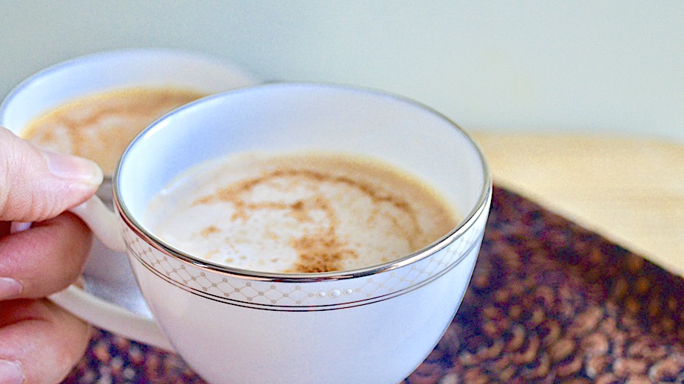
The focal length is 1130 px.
wondering how long the chai tea latte at column 298, row 213 is
Answer in inches. Use a full sentence.
Answer:
The physical length of the chai tea latte at column 298, row 213 comes to roughly 3.4 inches.
Figure out the length of the teacup rim at column 324, row 275. Answer in inches. Use a full sentence.
Answer:
Along its longest axis, the teacup rim at column 324, row 275 measures 3.5 inches.
Need depth of the chai tea latte at column 298, row 213 from the camera. Answer in inches. Use a full sentence.
Answer:
From the viewpoint of this photo, the chai tea latte at column 298, row 213 is 12.6 inches away.
What's the spatial distance between the teacup rim at column 324, row 275 and the chai tea latte at column 298, row 213 (inches)? Use a full sentence.
Answer:
The real-world distance between the teacup rim at column 324, row 275 and the chai tea latte at column 298, row 213 is approximately 2.7 inches.
